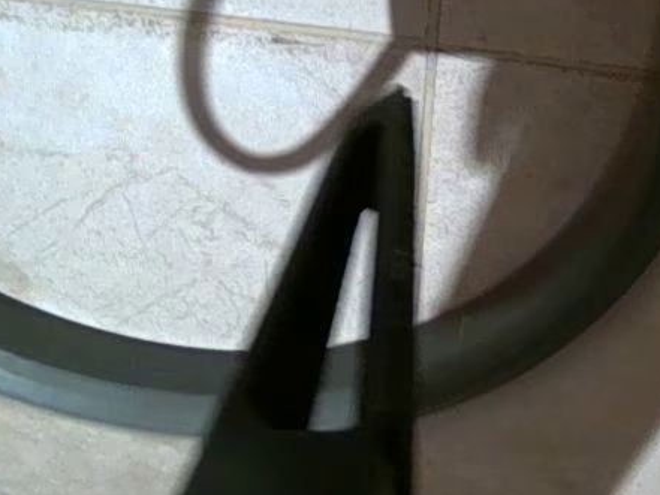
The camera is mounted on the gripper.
The distance from the camera to the spot at pixel 497,54 is 21.7 cm.
From the camera, the spot at pixel 27,102 is more distant than the spot at pixel 644,24 by 5.1 cm.
Ranking the spot at pixel 87,36 and the spot at pixel 6,459 by depth, the farther comes out as the spot at pixel 6,459.
The real-world distance between the spot at pixel 6,459 and the spot at pixel 551,338 is approximately 20.5 cm.
The depth at the spot at pixel 35,207 is 27.8 cm.
The spot at pixel 551,338 appears at a camera distance of 25.4 cm.
